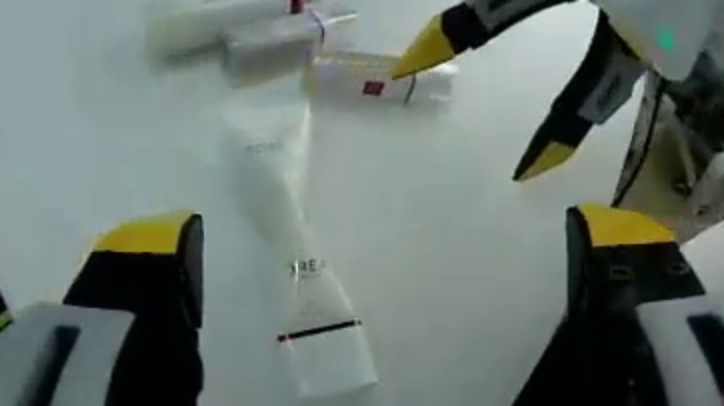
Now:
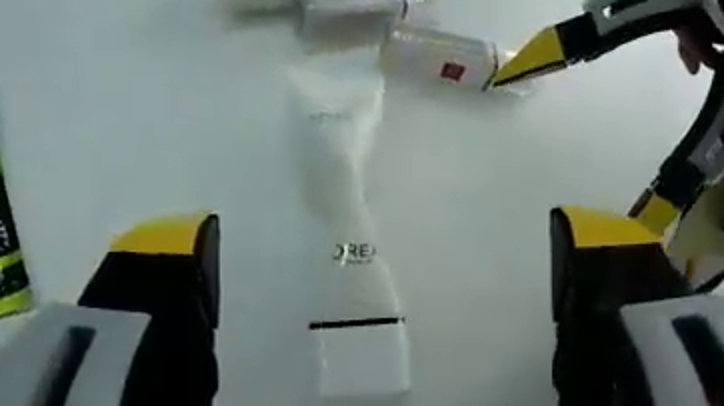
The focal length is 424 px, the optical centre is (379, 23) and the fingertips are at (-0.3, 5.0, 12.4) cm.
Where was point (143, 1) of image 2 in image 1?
[76, 52]
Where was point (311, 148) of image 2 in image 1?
[250, 177]
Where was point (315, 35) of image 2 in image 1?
[240, 69]
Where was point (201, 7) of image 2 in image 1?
[131, 52]
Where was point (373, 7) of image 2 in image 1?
[290, 37]
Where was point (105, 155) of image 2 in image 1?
[63, 207]
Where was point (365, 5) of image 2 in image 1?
[283, 35]
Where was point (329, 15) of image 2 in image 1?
[251, 49]
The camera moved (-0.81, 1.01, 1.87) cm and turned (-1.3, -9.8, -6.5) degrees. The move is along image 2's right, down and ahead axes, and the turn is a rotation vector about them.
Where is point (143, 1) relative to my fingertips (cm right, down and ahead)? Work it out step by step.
In image 1: (76, 52)
Lens distortion: too large to triangulate
Depth by eye ~ 29.0 cm
Right of the camera ~ -18.2 cm
Down from the camera ~ -1.7 cm
Offset = (right, down, depth) - fingertips = (-18.2, -1.7, 29.0) - (-0.3, 5.0, 12.4) = (-17.9, -6.7, 16.6) cm
If I closed now, would that point be between the fingertips? no
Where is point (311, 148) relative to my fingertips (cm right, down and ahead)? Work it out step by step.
In image 1: (250, 177)
Lens distortion: too large to triangulate
Depth by eye ~ 23.5 cm
Right of the camera ~ -3.9 cm
Down from the camera ~ 7.2 cm
Offset = (right, down, depth) - fingertips = (-3.9, 7.2, 23.5) - (-0.3, 5.0, 12.4) = (-3.6, 2.2, 11.1) cm
If I closed now, would that point be between the fingertips? no
